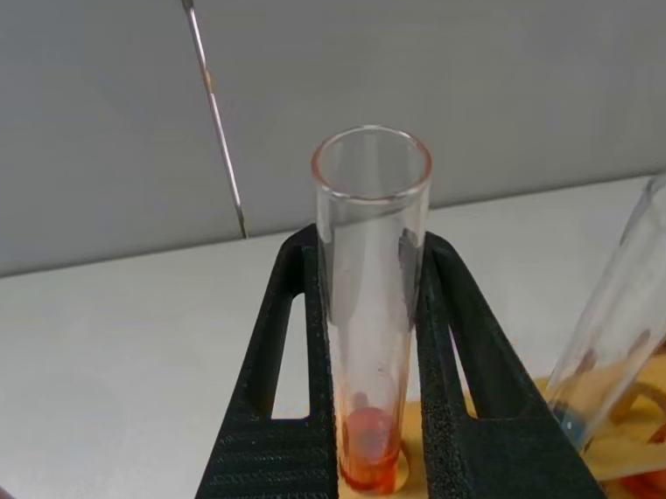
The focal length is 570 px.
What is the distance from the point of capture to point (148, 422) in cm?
29.6

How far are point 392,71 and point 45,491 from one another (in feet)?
0.934

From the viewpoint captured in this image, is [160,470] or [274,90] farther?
[274,90]

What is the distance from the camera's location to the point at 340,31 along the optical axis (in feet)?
0.968

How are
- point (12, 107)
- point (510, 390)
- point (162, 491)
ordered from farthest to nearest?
point (12, 107) > point (162, 491) > point (510, 390)

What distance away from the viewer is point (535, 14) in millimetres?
305

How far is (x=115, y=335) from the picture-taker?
33.8cm

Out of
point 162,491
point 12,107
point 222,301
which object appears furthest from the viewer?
point 222,301

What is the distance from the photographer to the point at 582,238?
368 mm

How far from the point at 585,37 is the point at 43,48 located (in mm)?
288

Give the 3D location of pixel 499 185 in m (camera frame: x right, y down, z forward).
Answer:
(0.114, -0.044, 0.392)

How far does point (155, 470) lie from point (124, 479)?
0.050ft

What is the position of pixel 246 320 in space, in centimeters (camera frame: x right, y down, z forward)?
(-5.3, 4.3, 34.1)

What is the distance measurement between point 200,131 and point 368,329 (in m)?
0.237

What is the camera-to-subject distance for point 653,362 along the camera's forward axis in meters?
0.202

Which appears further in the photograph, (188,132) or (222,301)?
(222,301)

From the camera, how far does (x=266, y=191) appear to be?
364mm

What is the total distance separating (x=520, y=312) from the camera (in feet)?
1.086

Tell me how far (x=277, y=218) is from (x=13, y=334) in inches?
7.20

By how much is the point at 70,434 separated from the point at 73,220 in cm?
13.6

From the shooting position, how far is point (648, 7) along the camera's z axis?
312 millimetres

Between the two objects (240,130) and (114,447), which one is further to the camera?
(240,130)

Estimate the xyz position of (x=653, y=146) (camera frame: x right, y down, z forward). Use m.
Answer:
(0.216, -0.070, 0.387)
